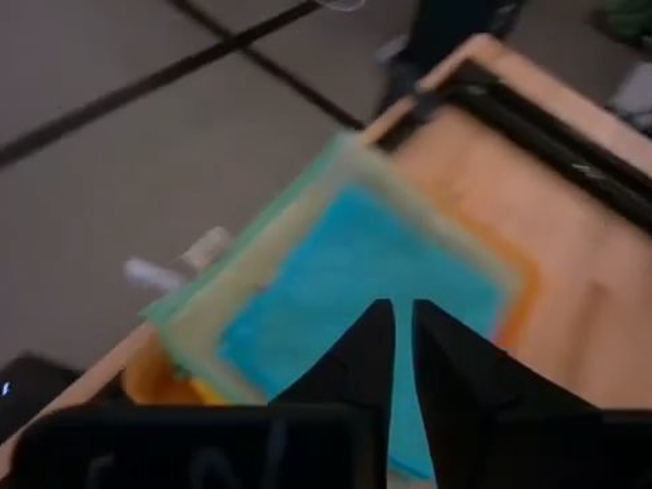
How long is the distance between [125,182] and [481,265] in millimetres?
1201

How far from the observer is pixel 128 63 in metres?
1.523

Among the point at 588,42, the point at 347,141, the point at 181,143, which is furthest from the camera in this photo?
the point at 588,42

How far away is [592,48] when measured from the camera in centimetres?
232.9

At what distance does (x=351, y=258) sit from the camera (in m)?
0.267

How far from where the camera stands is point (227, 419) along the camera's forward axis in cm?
3.6

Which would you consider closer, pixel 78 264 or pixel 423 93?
pixel 423 93

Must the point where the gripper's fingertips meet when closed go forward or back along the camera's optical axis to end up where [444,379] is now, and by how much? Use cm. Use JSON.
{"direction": "back", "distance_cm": 3.3}

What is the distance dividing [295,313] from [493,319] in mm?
129

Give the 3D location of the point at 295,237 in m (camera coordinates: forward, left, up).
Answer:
(0.266, 0.018, 0.004)

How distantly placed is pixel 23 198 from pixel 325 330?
4.069 feet

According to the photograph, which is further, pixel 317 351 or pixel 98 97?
pixel 98 97

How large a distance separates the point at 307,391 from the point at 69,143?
4.832 feet

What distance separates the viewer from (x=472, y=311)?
27.2 cm

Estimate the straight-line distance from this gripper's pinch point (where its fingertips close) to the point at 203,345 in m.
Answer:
0.154

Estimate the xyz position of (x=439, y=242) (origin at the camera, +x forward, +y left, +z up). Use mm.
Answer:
(293, -77, 1)

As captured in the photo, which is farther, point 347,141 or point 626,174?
point 626,174

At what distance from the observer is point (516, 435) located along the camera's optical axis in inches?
1.90

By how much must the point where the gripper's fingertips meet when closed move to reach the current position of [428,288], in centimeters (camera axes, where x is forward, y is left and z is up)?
(16.6, -4.4, -0.8)

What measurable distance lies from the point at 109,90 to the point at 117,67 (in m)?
0.114

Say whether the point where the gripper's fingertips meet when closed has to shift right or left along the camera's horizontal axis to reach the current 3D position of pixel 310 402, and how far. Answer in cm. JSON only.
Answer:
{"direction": "left", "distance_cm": 2.3}

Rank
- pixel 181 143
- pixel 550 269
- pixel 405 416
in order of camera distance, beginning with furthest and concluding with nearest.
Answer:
pixel 181 143
pixel 550 269
pixel 405 416

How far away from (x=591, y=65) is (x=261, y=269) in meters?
2.648

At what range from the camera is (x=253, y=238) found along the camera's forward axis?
0.264m

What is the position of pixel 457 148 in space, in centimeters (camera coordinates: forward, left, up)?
(45.4, -13.9, 10.1)

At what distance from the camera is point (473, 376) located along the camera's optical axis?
0.065 m

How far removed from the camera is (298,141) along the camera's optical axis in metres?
1.509
